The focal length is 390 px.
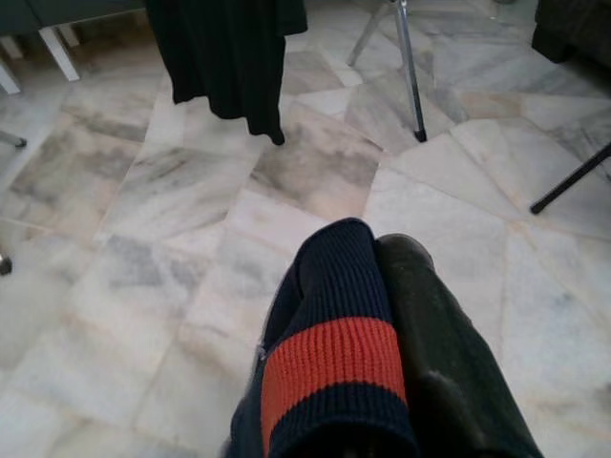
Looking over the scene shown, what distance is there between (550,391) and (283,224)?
24.13 inches

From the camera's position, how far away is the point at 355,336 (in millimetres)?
59

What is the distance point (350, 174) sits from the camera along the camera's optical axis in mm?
982

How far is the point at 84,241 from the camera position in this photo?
2.933ft

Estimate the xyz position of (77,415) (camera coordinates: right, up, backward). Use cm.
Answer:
(-40.8, -33.8, -68.0)

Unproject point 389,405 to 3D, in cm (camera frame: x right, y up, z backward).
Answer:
(1.3, -2.8, -6.0)

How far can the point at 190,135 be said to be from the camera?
3.576 feet

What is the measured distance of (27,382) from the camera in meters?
0.718

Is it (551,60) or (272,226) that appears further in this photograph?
(551,60)

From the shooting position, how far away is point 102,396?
27.42 inches

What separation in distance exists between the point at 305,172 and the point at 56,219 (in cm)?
62.4

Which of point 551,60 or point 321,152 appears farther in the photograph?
point 551,60

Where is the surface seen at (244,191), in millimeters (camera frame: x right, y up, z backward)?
(-155, 87, -962)

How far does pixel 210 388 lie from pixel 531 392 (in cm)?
57.5

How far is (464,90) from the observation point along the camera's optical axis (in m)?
1.175

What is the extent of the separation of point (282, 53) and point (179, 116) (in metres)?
0.492

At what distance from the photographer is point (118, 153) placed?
3.479ft

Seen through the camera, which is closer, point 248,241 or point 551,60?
point 248,241

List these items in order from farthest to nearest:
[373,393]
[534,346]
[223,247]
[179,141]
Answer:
[179,141] → [223,247] → [534,346] → [373,393]

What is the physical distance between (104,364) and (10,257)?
38.5cm

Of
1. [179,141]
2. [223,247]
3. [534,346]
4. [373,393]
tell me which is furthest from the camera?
[179,141]

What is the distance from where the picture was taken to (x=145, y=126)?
1124 mm

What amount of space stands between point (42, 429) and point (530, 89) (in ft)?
4.832
